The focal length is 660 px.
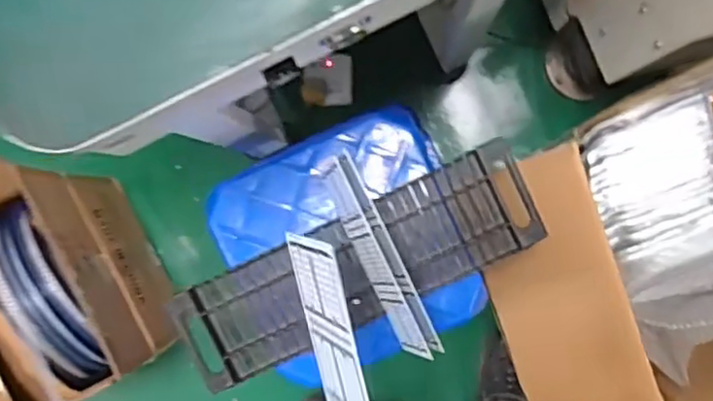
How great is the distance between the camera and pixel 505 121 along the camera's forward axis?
5.952ft

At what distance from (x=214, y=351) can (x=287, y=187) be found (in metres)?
0.229

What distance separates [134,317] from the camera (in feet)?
3.571

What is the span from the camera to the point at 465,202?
829mm

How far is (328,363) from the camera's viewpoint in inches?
22.33

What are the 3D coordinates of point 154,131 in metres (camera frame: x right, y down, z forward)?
(-0.153, -0.050, 0.510)

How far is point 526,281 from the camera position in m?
0.955

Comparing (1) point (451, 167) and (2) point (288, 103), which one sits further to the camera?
(2) point (288, 103)

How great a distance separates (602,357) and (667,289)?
5.87 inches

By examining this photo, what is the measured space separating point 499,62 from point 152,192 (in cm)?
82.8

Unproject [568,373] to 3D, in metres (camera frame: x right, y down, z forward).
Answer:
(0.305, 0.251, 0.934)

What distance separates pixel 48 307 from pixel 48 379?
11.3 cm

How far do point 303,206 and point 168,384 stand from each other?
67.1 centimetres

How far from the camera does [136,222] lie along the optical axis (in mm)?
1320

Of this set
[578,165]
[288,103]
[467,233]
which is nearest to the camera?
[467,233]

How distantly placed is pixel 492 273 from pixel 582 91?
1.581ft

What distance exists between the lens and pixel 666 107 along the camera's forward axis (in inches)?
36.60

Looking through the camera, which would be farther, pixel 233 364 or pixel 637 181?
pixel 637 181

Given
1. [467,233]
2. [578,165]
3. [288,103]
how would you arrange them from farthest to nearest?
[288,103] > [578,165] > [467,233]

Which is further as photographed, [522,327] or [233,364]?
[522,327]

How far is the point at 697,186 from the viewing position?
0.952 m

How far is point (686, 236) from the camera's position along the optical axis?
3.177 ft

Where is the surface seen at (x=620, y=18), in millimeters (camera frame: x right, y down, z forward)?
(354, -241, 922)
